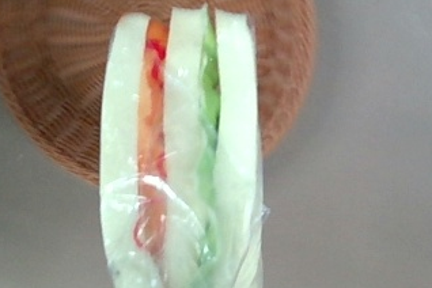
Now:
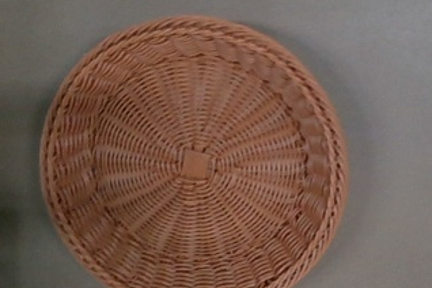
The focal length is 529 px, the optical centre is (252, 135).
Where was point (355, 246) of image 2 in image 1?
[278, 179]
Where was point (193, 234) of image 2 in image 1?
hidden
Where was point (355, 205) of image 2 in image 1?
[295, 139]
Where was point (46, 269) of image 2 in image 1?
out of view
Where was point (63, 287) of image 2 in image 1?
out of view
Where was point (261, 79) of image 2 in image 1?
out of view
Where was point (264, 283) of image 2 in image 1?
hidden
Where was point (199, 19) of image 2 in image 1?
out of view
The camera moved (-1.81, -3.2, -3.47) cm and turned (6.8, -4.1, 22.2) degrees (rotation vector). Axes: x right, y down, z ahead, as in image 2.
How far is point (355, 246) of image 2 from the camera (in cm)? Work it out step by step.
Same point in image 1: (278, 179)
Lens distortion: small
Corrected for the turn = (278, 179) rotated by (-6.8, 4.1, -22.2) degrees = (343, 221)
Shift in y = 221 - 246 = -25 px
Pixels from centre = 221 - 135 = 86 px
Depth = (focal length * move down - pixels from centre * move ahead) / shift = (529 * (-3.2) - 86 * (-3.47)) / (-25) = (-1692.8 - (-298.42)) / (-25) = -1394.38 / (-25) = 55.8 cm
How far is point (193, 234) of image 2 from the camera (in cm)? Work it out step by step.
Same point in image 1: hidden, so can't triangulate
Depth by eye ~ 54.9 cm
